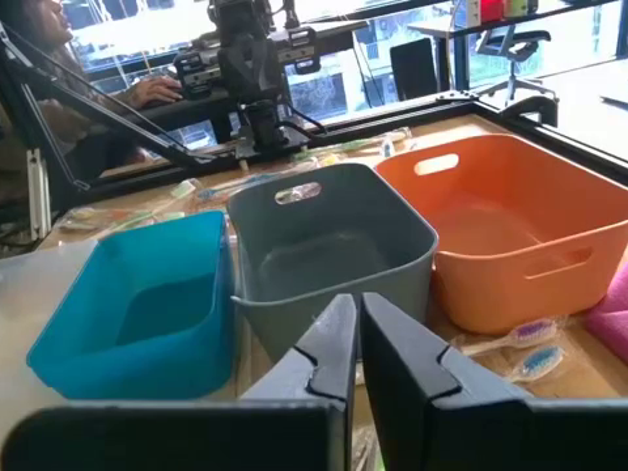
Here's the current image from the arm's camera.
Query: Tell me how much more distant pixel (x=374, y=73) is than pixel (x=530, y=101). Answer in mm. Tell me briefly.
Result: Roughly 2691 millimeters farther from the camera.
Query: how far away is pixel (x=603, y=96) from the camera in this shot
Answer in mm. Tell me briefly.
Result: Somewhere near 3228 millimeters.
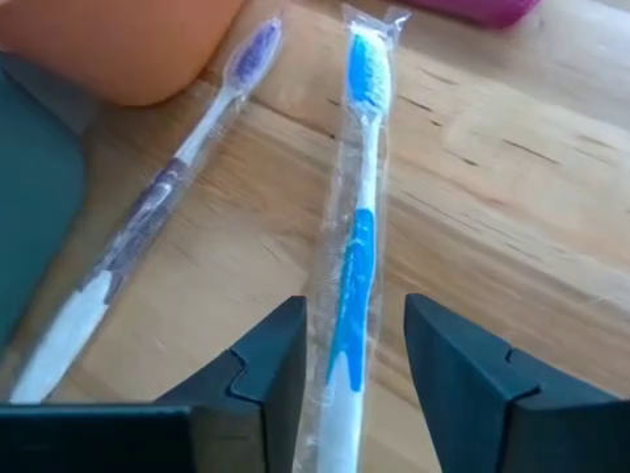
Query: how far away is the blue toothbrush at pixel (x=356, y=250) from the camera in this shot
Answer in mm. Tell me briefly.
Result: Somewhere near 147 millimeters.
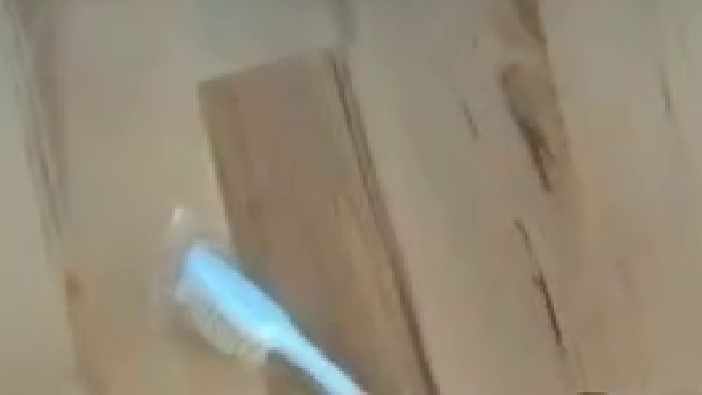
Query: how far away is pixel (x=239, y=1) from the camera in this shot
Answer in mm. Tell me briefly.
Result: Somewhere near 223 millimeters.
